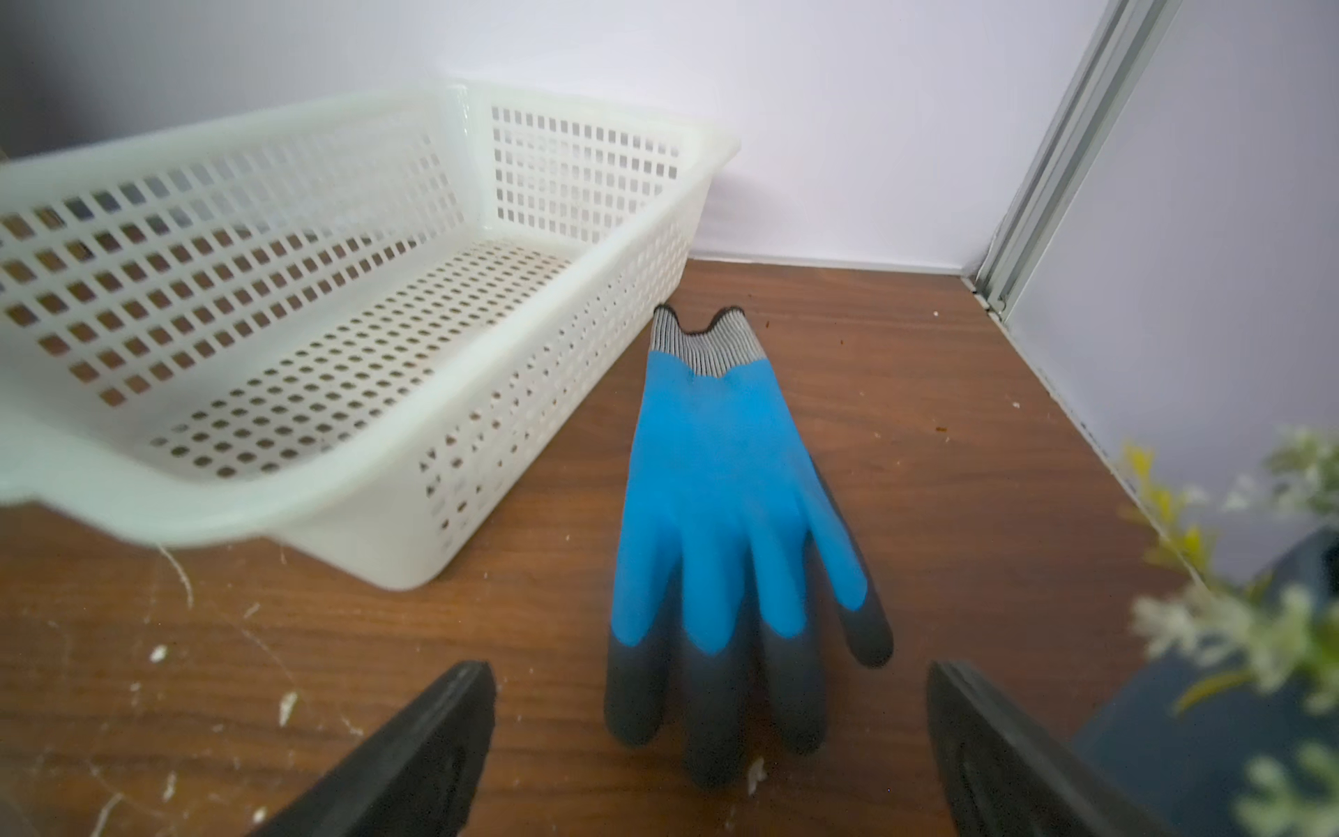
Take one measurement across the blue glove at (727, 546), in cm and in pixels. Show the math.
Actual size ~ 9.4 cm
Edge pixels: (620, 537), (862, 558)
Size in the image = sqrt((862 - 620)**2 + (558 - 537)**2) = 243 px
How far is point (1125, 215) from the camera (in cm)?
33.9
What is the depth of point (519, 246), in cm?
42.8
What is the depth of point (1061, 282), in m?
0.39
